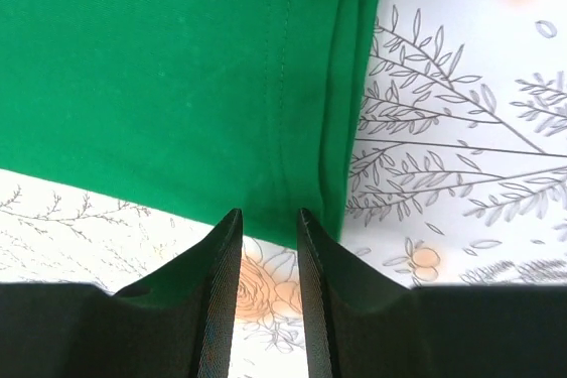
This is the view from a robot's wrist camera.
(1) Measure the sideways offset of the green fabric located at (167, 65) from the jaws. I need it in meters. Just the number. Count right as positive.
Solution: -0.037
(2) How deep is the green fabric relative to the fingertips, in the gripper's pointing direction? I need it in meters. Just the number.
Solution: 0.040
